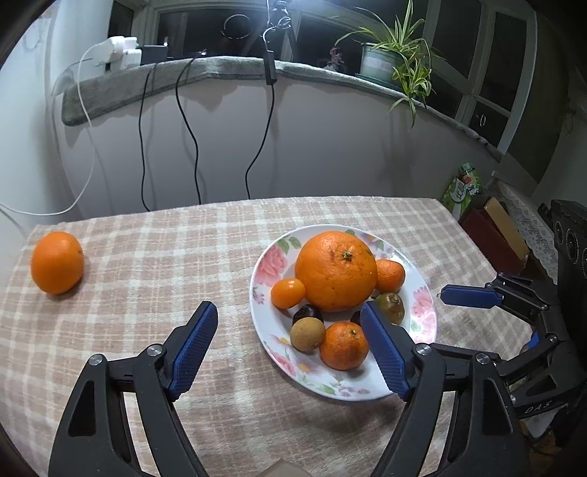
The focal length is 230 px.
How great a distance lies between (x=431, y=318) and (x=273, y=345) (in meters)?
0.151

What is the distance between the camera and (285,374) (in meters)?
0.159

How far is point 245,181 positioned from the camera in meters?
0.482

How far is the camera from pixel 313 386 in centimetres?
12.7

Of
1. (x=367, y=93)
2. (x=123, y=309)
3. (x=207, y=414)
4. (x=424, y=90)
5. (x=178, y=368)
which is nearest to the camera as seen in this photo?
(x=178, y=368)

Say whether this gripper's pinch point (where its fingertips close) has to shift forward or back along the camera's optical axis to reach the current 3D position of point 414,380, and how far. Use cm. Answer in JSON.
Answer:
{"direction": "back", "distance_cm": 7.1}

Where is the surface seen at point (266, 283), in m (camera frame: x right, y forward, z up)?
(-0.019, 0.188, -0.033)

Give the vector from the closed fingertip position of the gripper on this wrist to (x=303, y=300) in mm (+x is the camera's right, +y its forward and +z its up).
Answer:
(13, 69, -16)

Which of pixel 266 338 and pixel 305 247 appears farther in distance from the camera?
pixel 305 247

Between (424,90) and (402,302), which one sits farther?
(424,90)

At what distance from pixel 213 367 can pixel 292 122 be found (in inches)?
17.22

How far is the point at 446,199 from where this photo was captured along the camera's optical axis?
28.30 inches

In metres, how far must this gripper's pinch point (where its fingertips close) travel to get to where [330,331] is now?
0.050

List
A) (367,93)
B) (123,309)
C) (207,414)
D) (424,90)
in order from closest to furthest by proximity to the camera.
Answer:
(207,414) < (123,309) < (424,90) < (367,93)

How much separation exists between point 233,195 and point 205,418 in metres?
0.452

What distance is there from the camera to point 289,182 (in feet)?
1.709

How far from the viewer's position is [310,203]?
1.076ft

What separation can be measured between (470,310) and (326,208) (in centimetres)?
26.0

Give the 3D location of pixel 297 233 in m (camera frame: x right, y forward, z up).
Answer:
(0.008, 0.231, 0.011)

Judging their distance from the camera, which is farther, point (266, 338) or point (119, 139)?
point (119, 139)

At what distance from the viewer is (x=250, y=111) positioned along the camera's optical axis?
37.1cm

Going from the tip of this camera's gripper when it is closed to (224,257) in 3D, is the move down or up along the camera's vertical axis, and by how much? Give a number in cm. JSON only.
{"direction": "up", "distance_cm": 2.1}

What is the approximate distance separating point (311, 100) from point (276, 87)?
77mm

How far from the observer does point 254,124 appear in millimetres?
393

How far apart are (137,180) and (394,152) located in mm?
637

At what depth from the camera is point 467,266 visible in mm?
292

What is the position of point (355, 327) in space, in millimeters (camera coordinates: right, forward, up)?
(50, 158, -63)
